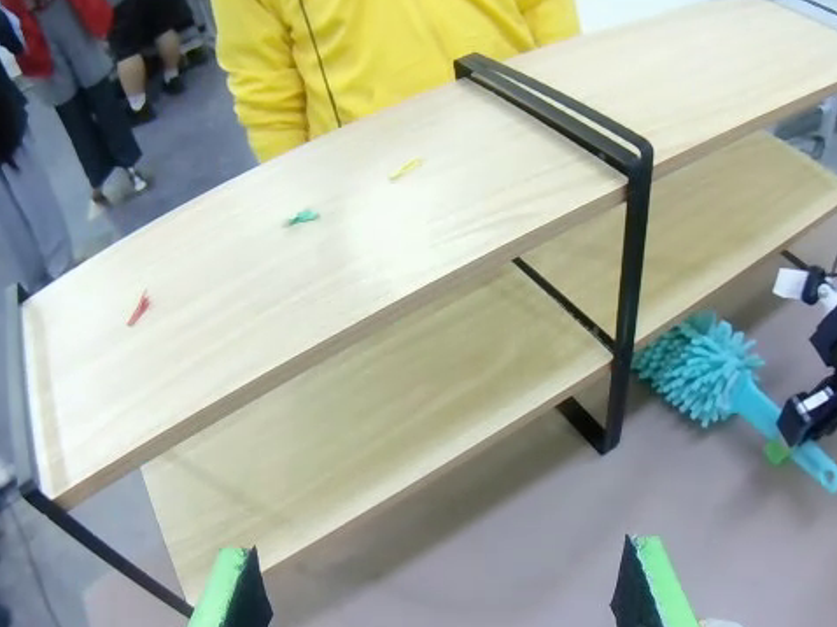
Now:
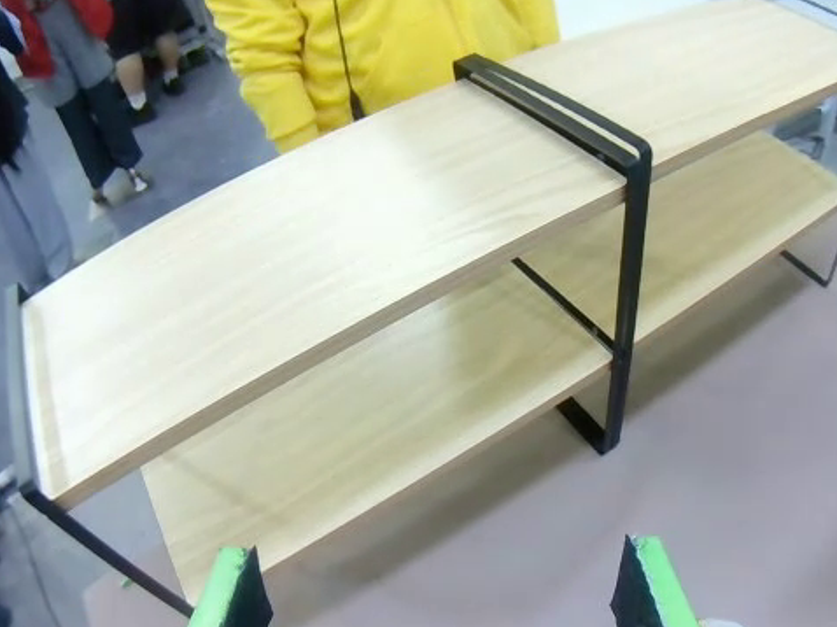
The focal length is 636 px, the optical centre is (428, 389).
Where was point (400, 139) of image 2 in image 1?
[400, 138]
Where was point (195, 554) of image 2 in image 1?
[195, 554]
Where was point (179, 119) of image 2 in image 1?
[179, 119]
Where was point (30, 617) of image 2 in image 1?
[30, 617]
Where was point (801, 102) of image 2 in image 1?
[801, 101]
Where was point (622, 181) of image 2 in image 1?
[623, 180]
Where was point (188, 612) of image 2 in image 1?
[188, 612]
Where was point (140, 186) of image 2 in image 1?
[140, 185]
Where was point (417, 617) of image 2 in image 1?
[417, 617]
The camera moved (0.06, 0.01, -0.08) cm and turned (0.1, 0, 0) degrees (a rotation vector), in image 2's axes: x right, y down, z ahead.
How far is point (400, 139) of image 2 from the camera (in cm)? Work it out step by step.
Same point in image 1: (400, 138)
Lens distortion: too large to triangulate
Depth by eye ≈ 44.5 cm
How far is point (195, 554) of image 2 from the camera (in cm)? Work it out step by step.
Same point in image 1: (195, 554)
Lens distortion: too large to triangulate
Depth by eye ≈ 47.6 cm
